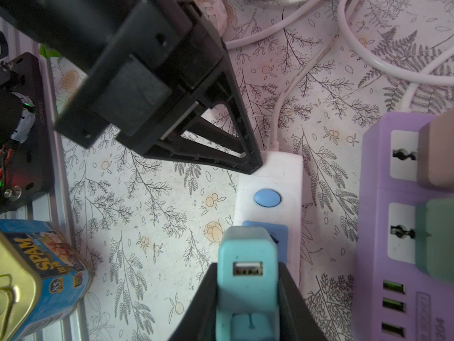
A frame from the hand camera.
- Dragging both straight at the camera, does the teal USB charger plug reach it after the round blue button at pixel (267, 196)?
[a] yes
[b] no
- [b] no
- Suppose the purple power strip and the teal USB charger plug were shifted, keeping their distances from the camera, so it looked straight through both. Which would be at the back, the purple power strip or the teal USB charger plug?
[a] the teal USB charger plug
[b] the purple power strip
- [b] the purple power strip
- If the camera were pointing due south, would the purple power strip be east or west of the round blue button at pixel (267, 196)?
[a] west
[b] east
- [a] west
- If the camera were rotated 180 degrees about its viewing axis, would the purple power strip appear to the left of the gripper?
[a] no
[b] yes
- [b] yes
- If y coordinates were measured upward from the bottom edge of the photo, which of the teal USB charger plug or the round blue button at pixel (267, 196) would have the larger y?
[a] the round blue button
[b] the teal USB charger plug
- [a] the round blue button
